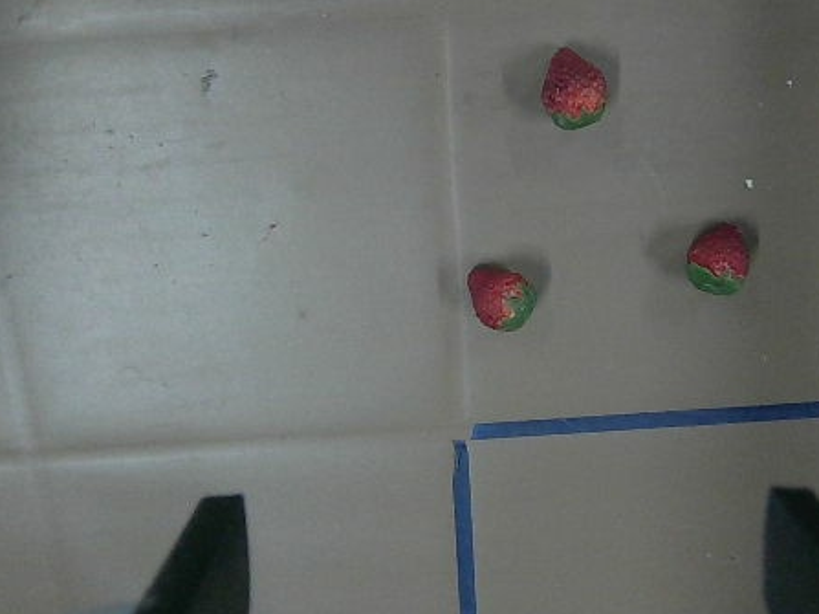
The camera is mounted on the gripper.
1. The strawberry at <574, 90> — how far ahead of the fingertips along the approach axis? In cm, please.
That'd be 25.4 centimetres.
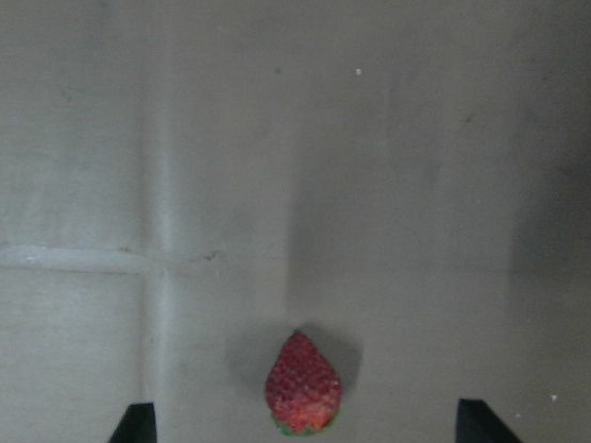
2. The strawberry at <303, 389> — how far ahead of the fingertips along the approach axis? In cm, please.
That'd be 3.0 centimetres.
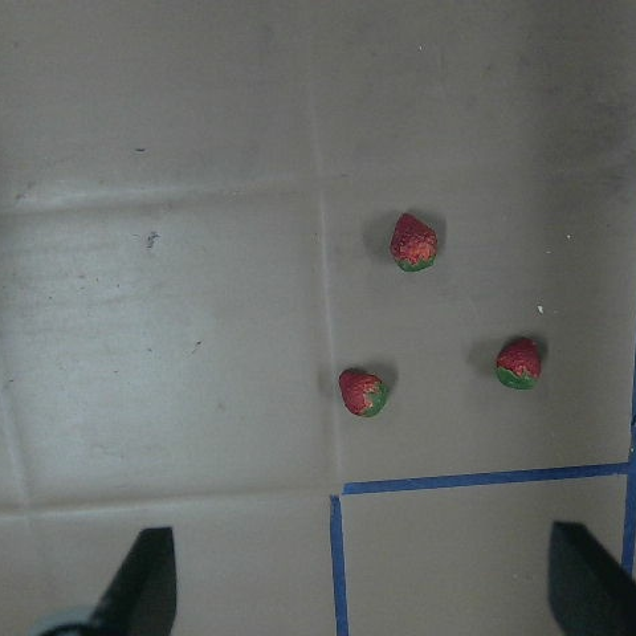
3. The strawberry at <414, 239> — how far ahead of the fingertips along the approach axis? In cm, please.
That'd be 25.9 centimetres.
